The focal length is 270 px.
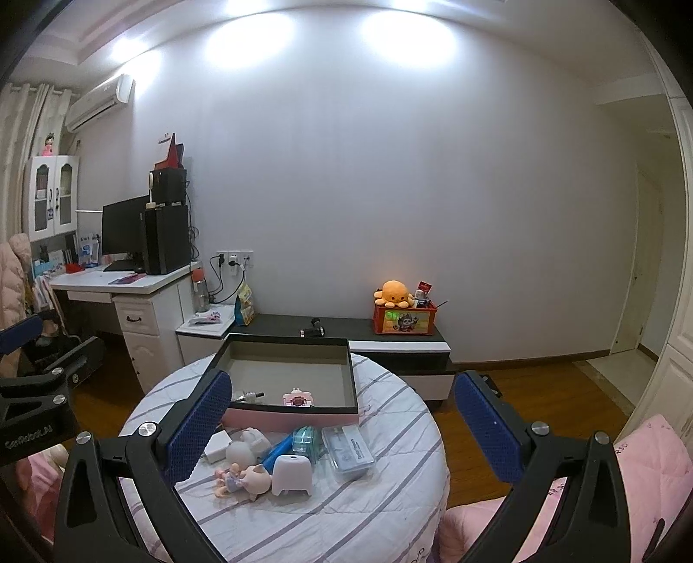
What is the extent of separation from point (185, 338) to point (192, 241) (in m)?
0.623

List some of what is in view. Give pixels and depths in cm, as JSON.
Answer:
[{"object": "doll", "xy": [243, 479], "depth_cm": 26.3}, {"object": "box", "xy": [295, 373], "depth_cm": 54.9}]

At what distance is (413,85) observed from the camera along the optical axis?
117.2 cm

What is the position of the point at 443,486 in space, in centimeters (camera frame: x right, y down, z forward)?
(14.8, 27.4, 29.3)

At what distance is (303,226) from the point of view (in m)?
1.457

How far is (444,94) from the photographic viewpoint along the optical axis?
1.181 metres

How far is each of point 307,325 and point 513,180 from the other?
158.9 cm

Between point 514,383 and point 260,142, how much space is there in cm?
228.2

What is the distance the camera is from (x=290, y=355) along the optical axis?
59.9cm

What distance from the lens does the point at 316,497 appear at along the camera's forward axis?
0.276 m

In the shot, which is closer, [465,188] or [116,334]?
[465,188]

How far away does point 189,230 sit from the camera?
4.605 ft

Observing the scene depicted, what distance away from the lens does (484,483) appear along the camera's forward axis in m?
0.845

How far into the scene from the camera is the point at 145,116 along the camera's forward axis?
1183 mm

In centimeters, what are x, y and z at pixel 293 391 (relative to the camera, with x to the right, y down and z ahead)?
(-8.5, 16.8, 45.1)

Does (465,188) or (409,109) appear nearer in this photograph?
(409,109)

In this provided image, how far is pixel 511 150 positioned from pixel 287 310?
1.790m

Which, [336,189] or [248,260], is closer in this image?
[336,189]
